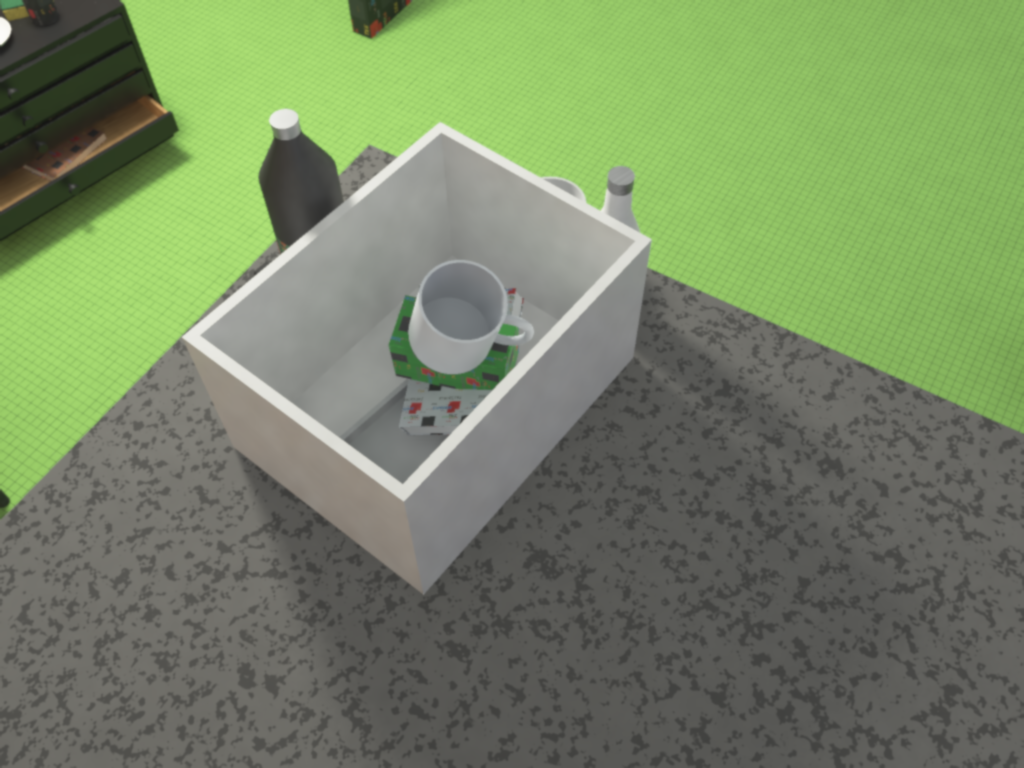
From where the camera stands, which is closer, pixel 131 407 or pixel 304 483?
pixel 304 483

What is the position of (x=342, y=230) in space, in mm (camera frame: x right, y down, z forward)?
(-189, -171, 1122)

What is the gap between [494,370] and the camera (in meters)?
1.102

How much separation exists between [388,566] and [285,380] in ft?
0.842

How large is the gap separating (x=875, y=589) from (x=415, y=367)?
1.842 ft

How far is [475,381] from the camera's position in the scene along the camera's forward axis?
113.8 centimetres

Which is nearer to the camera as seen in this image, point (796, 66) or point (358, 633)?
point (358, 633)

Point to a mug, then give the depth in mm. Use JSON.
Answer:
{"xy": [461, 315], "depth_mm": 1108}

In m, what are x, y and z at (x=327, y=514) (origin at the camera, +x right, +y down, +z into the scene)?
(-0.207, 0.146, 1.128)

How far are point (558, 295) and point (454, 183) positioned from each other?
0.188 metres

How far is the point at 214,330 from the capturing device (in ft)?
3.388

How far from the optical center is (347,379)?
4.096 feet

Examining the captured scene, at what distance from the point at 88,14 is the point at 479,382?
1839 millimetres

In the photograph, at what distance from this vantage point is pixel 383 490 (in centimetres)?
92.8

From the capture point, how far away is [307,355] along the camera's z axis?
120.0cm

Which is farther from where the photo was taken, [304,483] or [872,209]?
[872,209]

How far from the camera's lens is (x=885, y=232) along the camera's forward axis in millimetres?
2571

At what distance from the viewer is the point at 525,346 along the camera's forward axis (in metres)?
1.274
